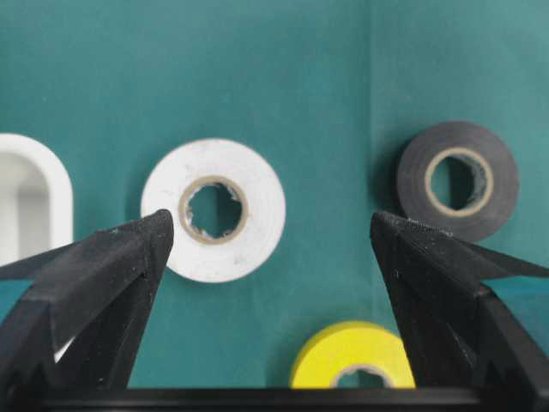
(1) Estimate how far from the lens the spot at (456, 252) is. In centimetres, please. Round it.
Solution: 12 cm
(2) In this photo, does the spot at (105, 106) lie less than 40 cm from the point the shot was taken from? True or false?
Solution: true
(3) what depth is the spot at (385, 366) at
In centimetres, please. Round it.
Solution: 29 cm
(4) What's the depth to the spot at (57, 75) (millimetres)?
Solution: 311 mm
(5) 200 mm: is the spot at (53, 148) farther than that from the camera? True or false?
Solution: true
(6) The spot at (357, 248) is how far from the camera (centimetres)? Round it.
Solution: 31 cm
